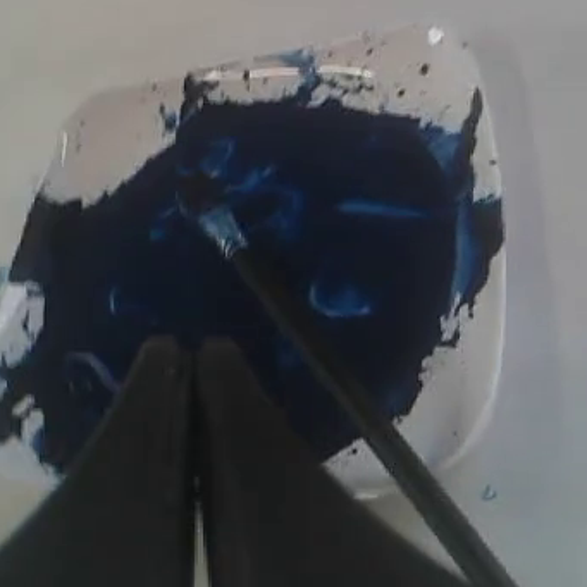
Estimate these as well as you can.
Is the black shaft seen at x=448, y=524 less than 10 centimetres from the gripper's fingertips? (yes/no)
no

